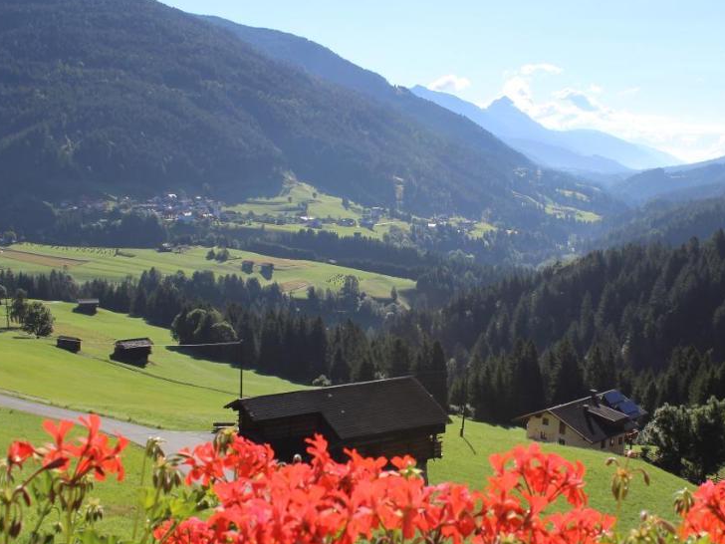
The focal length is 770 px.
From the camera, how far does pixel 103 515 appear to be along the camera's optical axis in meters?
3.06

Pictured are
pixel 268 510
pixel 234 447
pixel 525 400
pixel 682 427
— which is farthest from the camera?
pixel 525 400

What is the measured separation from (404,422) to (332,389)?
3441 mm

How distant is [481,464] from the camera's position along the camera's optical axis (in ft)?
123

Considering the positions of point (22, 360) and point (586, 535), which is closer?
point (586, 535)

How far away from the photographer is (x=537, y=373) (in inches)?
2842

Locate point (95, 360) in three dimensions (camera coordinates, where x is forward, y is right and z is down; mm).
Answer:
(69887, -23402, 7779)

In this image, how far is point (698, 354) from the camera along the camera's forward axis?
72463 mm

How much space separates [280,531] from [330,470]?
0.74 metres

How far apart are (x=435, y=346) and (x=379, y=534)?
7456 centimetres

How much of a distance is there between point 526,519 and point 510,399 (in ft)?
229

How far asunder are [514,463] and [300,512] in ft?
3.43

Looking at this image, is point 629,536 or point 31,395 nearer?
point 629,536

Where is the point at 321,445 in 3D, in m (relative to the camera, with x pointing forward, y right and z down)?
(3.08, -0.16, 0.69)

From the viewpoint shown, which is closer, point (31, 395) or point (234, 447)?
point (234, 447)

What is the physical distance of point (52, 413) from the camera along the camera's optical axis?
41.7 metres

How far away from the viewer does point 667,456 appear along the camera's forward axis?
47.9 metres

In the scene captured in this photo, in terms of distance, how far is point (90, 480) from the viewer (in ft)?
7.99

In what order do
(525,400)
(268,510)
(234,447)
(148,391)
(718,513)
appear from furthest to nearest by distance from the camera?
(525,400)
(148,391)
(234,447)
(718,513)
(268,510)

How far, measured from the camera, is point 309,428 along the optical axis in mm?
32745

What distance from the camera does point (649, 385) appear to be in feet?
235

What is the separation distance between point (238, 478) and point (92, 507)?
57 centimetres

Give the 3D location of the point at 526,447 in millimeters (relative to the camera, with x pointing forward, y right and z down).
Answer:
(2898, 625, 669)
